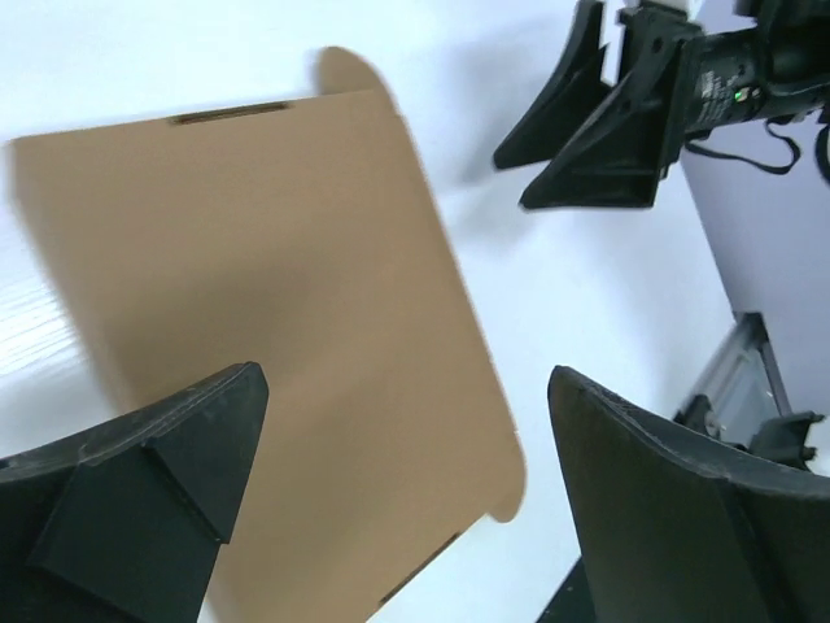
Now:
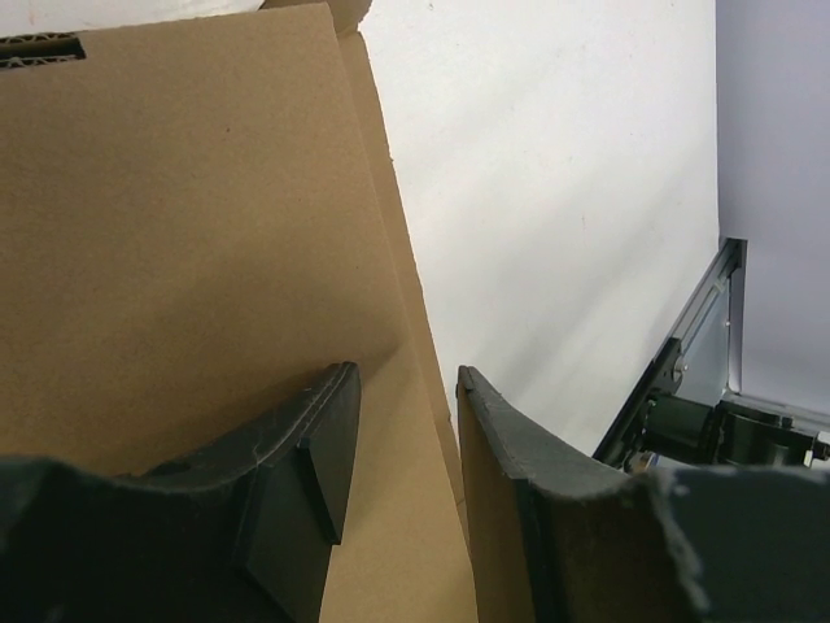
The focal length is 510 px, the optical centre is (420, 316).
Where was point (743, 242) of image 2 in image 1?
[760, 315]
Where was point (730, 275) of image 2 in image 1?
[760, 348]
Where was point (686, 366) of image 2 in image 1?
[725, 425]
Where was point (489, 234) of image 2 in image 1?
[493, 279]
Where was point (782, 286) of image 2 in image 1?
[810, 350]
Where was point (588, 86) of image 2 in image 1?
hidden
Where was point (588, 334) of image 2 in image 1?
[598, 370]
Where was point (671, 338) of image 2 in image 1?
[698, 395]
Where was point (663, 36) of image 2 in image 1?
hidden
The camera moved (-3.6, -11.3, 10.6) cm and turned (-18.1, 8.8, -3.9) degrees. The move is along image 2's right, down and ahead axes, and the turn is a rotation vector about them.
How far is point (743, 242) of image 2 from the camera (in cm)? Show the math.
Match in image 1: (760, 315)
Lens distortion: small
Without the rotation = (760, 315) rotated by (18.1, -8.8, 3.9) degrees = (673, 176)
Parallax in x = 673 - 743 = -70 px
Pixels from centre = 673 - 420 = 253 px
Depth = (focal length · move right - pixels from centre · move ahead) / parallax = (510 · (-3.6) - 253 · 10.6) / (-70) = (-1836 - 2681.8) / (-70) = -4517.8 / (-70) = 64.5 cm
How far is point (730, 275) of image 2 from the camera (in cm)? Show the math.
Match in image 1: (760, 348)
Lens distortion: small
Without the rotation = (760, 348) rotated by (18.1, -8.8, 3.9) degrees = (665, 208)
Parallax in y = 208 - 275 = -67 px
Pixels from centre = 208 - 316 = -108 px
Depth = (focal length · move down - pixels from centre · move ahead) / parallax = (510 · (-11.3) - (-108) · 10.6) / (-67) = (-5763 - (-1144.8)) / (-67) = -4618.2 / (-67) = 68.9 cm
